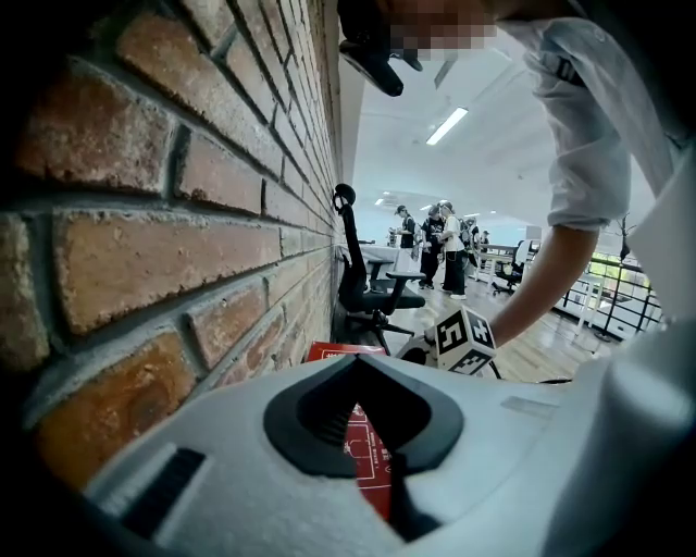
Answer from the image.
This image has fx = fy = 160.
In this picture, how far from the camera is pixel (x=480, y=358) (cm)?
17.3 cm
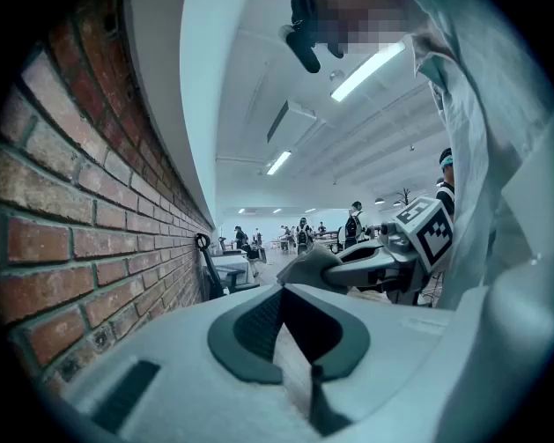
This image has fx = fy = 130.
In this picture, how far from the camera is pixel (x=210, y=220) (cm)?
231.0 cm
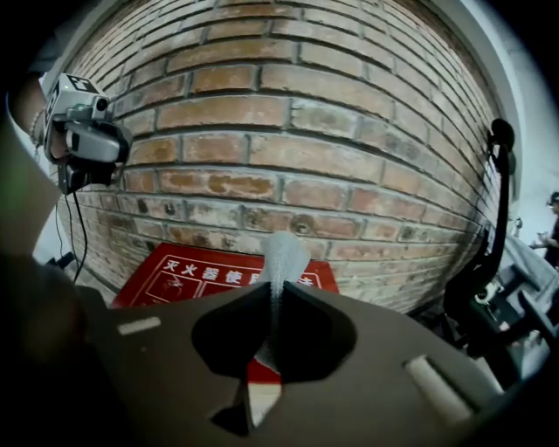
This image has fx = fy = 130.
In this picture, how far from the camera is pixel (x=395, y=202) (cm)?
22.6 cm
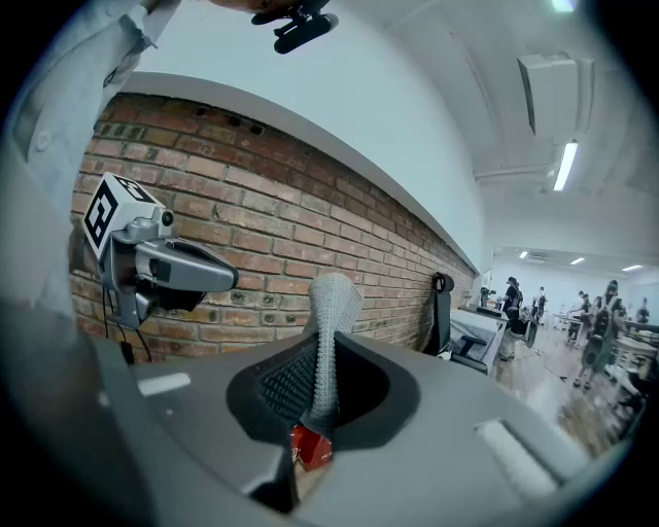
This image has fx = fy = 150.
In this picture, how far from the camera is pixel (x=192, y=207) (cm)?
33.6 cm
